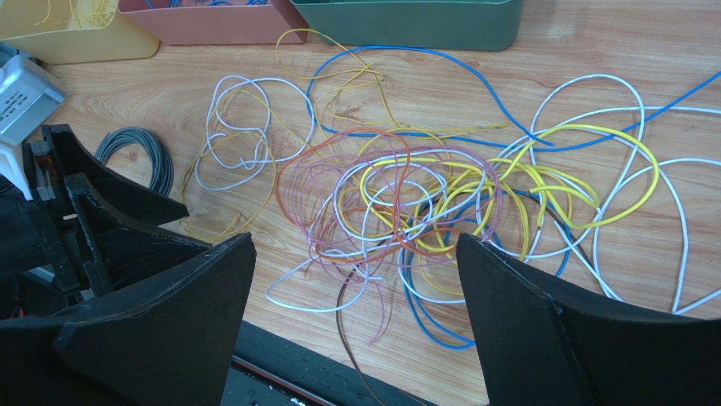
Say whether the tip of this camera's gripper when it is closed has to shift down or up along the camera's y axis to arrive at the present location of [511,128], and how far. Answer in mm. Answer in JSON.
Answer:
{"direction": "up", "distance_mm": 73}

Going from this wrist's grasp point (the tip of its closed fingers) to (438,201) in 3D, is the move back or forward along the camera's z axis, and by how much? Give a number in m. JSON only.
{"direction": "forward", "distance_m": 0.137}

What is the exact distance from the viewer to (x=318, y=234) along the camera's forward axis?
312 mm

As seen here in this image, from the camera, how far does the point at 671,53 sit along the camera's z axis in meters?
0.249

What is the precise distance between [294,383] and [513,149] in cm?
25.8

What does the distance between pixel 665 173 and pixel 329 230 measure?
24.2 cm

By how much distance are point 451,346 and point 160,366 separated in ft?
0.720

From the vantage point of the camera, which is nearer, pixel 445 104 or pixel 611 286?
pixel 611 286

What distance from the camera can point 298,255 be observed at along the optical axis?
1.034ft

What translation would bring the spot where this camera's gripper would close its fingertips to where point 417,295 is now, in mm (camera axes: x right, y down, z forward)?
(47, 54, 124)

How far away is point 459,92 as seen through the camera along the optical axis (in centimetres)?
29.5

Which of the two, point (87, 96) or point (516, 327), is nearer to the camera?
point (516, 327)

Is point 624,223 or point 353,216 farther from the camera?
point 353,216

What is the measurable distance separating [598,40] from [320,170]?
0.238m

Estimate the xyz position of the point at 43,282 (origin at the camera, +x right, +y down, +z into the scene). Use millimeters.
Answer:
(-349, 90, 401)

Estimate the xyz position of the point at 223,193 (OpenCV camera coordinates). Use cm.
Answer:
(-13.0, -0.8, 35.6)

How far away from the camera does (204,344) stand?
0.330 feet

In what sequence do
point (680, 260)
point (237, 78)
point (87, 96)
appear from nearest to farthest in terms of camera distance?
1. point (680, 260)
2. point (237, 78)
3. point (87, 96)

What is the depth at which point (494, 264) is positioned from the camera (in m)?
0.108

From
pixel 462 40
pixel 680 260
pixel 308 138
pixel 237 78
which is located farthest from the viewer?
pixel 237 78

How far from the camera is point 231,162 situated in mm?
360

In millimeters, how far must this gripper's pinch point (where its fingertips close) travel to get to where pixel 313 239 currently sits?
165

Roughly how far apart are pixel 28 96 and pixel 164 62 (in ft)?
0.820

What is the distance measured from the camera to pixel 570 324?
69 millimetres

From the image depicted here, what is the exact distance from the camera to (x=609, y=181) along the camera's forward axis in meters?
0.247

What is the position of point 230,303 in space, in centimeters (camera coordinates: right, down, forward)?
(-4.2, 3.4, 12.1)

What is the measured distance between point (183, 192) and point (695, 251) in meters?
0.419
